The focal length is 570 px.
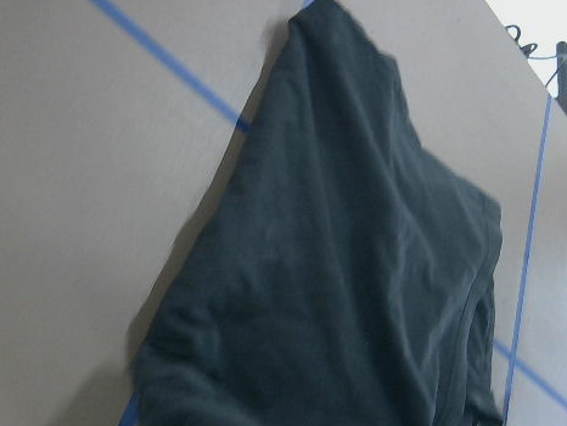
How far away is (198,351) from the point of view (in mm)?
335

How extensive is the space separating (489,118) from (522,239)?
149 millimetres

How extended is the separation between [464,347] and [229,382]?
27.8cm

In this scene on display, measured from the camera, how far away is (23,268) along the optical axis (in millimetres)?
298

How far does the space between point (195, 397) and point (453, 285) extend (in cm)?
30.5

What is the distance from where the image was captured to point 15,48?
0.320m

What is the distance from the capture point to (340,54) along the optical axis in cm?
47.9

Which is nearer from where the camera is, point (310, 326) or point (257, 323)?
point (257, 323)

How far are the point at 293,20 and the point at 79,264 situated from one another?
0.843ft

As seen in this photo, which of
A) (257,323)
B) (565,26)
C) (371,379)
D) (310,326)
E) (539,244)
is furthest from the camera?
(565,26)

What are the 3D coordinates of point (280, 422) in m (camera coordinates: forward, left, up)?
(0.369, 0.002, -0.139)

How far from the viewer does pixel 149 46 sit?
0.377 m

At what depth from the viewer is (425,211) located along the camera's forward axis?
524 millimetres

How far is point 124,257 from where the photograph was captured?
33.4cm

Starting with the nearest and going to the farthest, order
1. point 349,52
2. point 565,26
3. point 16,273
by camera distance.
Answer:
point 16,273 → point 349,52 → point 565,26

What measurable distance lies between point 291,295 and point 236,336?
0.059m

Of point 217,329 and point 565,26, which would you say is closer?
point 217,329

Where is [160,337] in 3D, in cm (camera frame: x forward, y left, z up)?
(31.9, 7.0, -7.1)

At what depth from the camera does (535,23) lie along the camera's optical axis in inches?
42.68

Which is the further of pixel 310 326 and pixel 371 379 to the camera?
pixel 371 379

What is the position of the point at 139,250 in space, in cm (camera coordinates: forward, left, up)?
(34.1, 8.7, -2.2)

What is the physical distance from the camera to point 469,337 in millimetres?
555

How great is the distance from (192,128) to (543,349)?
1.684ft
